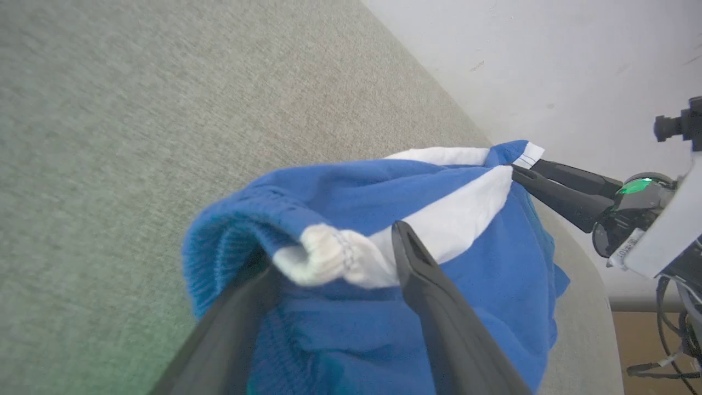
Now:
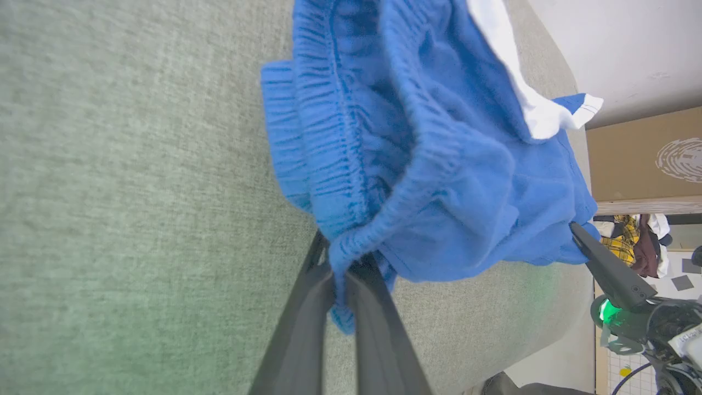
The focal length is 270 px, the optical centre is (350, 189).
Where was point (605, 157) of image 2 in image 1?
[640, 353]
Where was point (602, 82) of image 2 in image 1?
[634, 277]
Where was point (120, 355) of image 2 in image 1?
out of view
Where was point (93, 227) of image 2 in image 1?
out of view
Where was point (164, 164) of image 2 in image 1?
out of view
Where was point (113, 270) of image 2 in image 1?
out of view
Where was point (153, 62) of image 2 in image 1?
out of view
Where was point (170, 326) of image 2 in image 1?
out of view
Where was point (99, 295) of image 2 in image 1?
out of view
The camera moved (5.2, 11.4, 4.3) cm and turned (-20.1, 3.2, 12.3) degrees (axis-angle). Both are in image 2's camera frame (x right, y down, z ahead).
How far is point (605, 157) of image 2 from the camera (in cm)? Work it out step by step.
In image 1: (640, 353)
Lens distortion: too large to triangulate
Estimated depth ~ 83.7 cm
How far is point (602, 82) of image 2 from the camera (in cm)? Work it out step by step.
In image 1: (634, 277)
Lens distortion: too large to triangulate
Estimated depth ~ 71.8 cm
